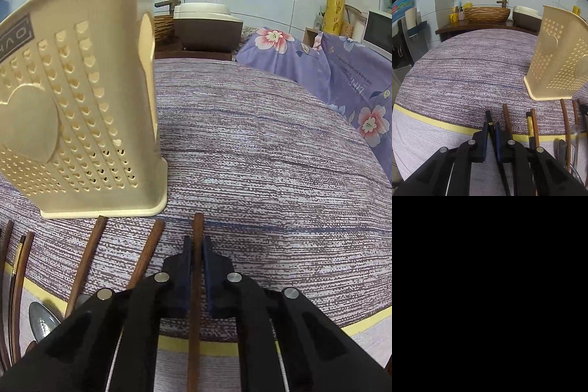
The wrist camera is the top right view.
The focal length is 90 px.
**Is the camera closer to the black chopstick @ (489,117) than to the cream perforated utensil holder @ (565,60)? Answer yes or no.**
no

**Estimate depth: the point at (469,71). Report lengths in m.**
0.189 m

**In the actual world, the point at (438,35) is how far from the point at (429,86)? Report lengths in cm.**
74.1 cm

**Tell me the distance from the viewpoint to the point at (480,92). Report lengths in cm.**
16.0 cm

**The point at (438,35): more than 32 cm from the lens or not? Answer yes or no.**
yes

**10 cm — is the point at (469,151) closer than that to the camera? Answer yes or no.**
yes

